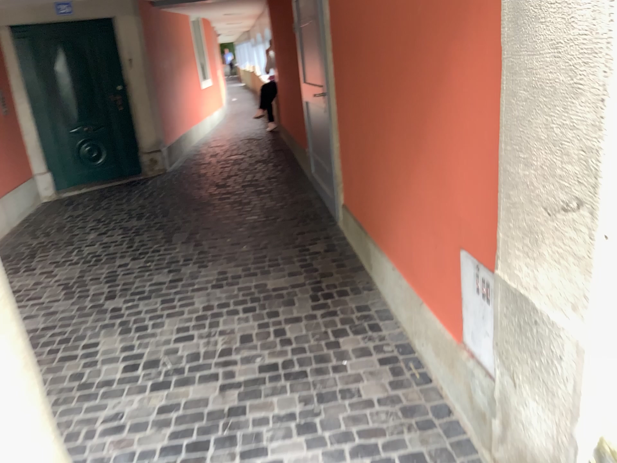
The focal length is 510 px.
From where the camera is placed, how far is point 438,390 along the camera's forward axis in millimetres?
2178

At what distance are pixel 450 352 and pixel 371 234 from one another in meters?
1.09

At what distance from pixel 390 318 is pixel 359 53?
1407 millimetres

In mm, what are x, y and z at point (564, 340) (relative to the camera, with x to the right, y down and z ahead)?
(607, 252, 1195)

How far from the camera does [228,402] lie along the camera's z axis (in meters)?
2.27

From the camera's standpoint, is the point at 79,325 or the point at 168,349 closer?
the point at 168,349

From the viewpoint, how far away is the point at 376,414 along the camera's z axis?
6.91 ft

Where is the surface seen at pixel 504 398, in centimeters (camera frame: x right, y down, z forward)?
(60, 49, 153)

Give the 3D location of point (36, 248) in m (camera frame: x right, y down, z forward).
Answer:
(-2.30, 0.14, 4.43)

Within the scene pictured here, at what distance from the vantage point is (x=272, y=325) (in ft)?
9.33

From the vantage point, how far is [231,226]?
174 inches

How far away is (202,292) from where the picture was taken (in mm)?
3314

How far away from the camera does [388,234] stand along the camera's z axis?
8.67ft

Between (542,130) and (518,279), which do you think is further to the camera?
(518,279)

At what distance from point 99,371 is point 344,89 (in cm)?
207

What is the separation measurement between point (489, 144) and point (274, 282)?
209 centimetres

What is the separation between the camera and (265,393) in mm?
2309

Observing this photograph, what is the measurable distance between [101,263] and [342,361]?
232 cm

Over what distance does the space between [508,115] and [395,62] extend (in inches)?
38.7

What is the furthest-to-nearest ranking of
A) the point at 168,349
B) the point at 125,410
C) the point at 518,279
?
the point at 168,349 → the point at 125,410 → the point at 518,279

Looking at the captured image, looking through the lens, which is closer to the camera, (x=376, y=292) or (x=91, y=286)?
(x=376, y=292)

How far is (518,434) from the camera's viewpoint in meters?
1.48

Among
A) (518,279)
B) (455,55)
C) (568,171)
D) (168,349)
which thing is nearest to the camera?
(568,171)
